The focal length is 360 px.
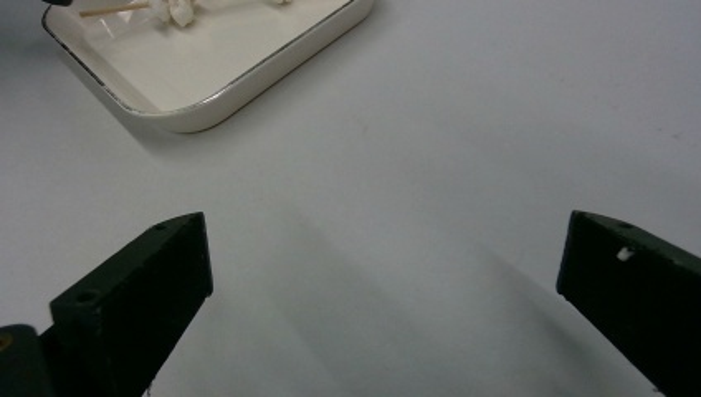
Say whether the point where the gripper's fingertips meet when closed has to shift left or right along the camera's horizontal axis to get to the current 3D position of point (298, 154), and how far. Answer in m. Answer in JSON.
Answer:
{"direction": "left", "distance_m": 0.030}

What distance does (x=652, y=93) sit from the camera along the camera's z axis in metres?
0.147

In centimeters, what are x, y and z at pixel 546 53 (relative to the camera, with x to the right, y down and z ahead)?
(9.1, -6.7, 16.6)

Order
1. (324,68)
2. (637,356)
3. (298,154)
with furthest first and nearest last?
1. (324,68)
2. (298,154)
3. (637,356)

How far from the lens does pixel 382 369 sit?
0.102m

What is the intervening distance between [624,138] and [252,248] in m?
0.146

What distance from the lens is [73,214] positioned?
0.472 ft

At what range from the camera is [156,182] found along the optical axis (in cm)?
14.8

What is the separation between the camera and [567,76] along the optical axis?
0.157 m

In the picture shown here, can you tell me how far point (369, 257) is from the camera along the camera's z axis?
0.397ft

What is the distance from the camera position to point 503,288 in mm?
111

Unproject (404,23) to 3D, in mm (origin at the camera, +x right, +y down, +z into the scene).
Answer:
(29, -92, 189)

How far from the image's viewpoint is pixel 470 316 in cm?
10.7

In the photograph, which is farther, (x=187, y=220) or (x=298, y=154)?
(x=298, y=154)

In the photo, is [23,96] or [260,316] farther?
[23,96]

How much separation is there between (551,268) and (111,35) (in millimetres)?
255

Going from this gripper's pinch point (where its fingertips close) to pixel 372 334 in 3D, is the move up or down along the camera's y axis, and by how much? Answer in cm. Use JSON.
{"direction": "down", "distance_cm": 3.4}

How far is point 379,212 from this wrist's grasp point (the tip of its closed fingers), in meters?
0.018

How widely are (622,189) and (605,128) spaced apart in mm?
29

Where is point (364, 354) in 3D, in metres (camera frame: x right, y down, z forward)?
(0.004, 0.046, 0.105)

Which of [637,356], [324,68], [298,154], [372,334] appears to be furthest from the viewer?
[324,68]

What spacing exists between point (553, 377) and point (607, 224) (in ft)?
0.155

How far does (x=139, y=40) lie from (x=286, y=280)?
0.175 m

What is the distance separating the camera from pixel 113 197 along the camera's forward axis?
0.146 meters

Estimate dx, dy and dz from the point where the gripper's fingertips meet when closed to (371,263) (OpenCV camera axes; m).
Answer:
(-0.002, 0.015, 0.007)

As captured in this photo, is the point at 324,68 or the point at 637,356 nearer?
the point at 637,356

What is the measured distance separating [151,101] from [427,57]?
0.444ft
